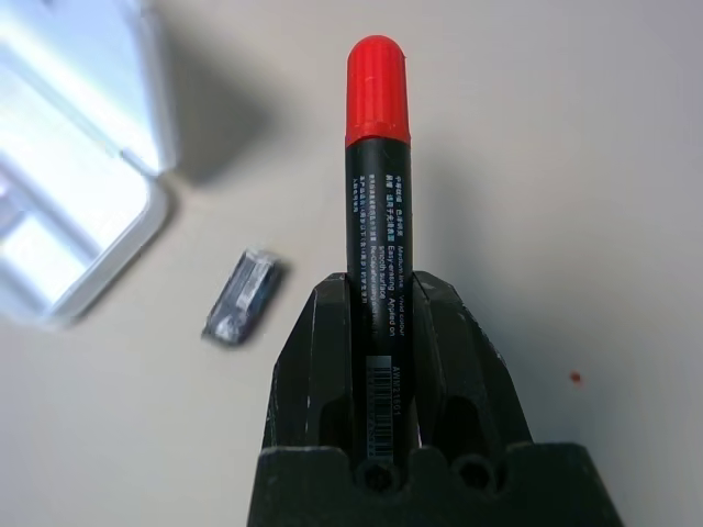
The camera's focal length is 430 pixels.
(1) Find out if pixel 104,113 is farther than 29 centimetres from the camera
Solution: No.
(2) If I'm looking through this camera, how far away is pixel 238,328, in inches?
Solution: 7.4 inches.
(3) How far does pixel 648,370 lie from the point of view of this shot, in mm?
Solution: 187 millimetres.
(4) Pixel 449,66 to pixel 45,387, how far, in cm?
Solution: 25.0 centimetres.
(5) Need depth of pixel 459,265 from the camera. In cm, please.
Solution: 20.0 centimetres.
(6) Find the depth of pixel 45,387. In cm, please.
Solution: 20.1 centimetres.
